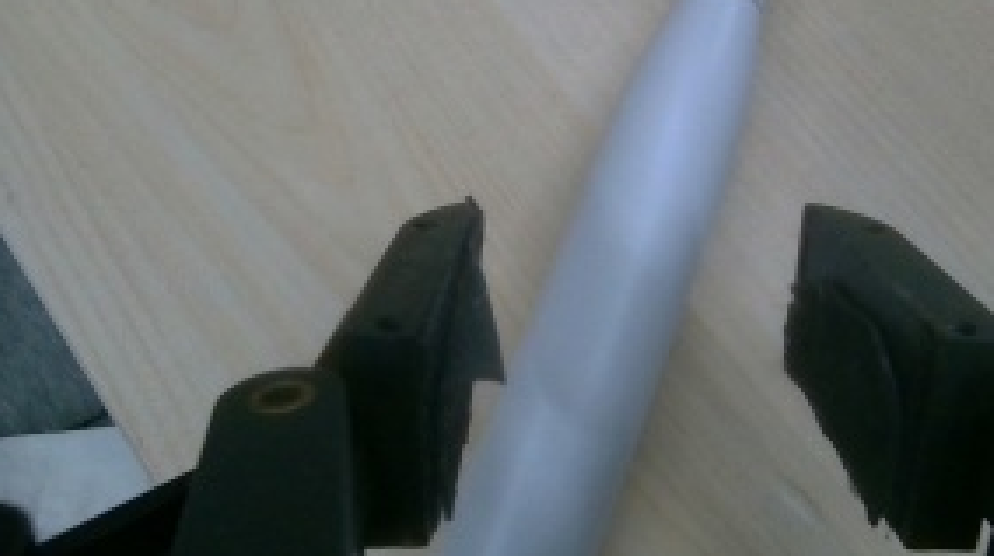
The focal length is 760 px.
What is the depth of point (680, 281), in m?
0.145
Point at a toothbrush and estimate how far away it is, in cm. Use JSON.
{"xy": [547, 470], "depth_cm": 13.2}
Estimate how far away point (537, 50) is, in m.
0.162
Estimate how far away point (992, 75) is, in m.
0.157
